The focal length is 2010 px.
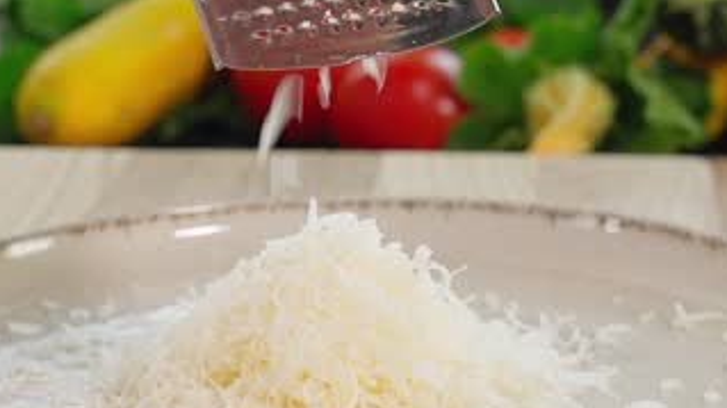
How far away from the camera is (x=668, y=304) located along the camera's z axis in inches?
31.9

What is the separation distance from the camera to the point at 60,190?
1.06m

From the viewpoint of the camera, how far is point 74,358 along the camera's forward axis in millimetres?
779

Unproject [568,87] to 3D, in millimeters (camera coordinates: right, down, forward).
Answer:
(119, -67, 1164)

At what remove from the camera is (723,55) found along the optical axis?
123 cm

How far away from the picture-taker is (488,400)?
70cm

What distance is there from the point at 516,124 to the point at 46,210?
31 cm

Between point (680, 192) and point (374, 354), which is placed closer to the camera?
point (374, 354)

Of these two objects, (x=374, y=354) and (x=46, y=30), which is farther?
(x=46, y=30)

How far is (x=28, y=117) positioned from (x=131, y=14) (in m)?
0.09

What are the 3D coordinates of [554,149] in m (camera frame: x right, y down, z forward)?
(0.11, -0.03, 1.13)

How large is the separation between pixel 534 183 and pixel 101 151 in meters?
0.24

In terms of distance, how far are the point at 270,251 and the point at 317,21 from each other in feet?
0.31

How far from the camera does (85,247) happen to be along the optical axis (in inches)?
33.8

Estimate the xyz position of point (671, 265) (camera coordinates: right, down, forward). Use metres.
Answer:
(0.13, 0.03, 0.82)

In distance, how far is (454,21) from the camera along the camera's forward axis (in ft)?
2.38

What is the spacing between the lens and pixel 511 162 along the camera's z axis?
1.09 metres

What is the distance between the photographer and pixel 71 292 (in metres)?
0.84

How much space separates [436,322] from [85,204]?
34 centimetres

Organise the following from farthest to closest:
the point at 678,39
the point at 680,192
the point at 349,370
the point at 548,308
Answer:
the point at 678,39
the point at 680,192
the point at 548,308
the point at 349,370

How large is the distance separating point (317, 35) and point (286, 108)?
121 mm

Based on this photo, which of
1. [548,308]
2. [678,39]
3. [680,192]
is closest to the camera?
[548,308]
